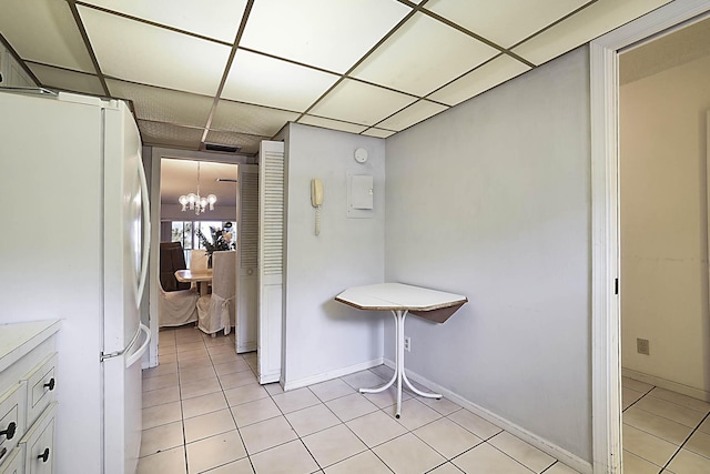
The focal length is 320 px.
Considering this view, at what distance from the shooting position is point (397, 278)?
2.97 metres

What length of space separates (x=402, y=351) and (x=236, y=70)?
2.11m

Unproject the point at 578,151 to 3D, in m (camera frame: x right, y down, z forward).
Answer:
(1.16, -0.44, 1.68)

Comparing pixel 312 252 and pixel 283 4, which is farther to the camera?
pixel 312 252

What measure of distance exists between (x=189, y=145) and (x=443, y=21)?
9.25ft

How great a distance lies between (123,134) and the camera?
1.29m

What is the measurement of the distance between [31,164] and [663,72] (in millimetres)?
3951

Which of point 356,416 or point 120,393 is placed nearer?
point 120,393

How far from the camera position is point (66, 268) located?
1.20m

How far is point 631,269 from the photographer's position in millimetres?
2734

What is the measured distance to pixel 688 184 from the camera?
2.42 meters

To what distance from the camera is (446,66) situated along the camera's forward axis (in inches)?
69.9

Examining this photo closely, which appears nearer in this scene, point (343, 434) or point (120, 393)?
point (120, 393)

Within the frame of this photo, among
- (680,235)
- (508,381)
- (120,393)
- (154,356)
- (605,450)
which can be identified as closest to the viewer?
(120,393)

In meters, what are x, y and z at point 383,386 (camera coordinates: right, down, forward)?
(0.22, 1.18, 2.56)

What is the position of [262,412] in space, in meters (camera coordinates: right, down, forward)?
(-0.66, 1.25, 2.31)

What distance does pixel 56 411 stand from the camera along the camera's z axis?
1.16m

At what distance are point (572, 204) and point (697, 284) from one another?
160 cm

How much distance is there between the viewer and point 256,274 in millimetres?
3658

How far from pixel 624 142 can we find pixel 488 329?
2079 millimetres

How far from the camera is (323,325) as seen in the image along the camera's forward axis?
2848 millimetres

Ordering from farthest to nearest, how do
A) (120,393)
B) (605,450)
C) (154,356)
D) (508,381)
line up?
(154,356) > (508,381) > (605,450) > (120,393)

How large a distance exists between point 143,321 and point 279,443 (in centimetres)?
195
